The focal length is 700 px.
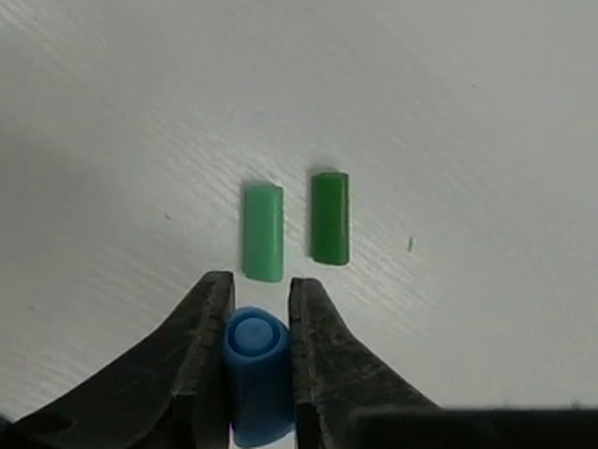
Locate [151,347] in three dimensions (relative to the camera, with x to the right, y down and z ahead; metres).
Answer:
(-0.021, 0.018, 0.101)

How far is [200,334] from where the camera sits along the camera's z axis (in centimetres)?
10.6

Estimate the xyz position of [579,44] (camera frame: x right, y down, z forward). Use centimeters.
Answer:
(10.9, -7.0, 27.3)

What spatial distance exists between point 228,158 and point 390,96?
0.204ft

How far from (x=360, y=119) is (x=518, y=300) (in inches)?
4.15

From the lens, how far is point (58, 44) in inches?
7.67

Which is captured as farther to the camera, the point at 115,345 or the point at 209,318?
the point at 115,345

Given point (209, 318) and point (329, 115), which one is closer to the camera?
point (209, 318)

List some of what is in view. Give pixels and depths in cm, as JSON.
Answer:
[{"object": "blue pen cap", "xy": [259, 381], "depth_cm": 11.7}]

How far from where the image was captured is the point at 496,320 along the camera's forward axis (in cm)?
28.3

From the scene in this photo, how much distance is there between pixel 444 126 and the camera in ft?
0.835

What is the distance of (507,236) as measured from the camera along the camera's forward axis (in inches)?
10.89

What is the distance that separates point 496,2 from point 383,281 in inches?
4.29

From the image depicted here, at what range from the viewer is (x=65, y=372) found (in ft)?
0.701

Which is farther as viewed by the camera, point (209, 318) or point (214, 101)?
point (214, 101)

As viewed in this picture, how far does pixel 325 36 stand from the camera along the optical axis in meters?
0.228

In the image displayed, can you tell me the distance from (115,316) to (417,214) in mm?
112

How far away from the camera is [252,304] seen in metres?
0.236
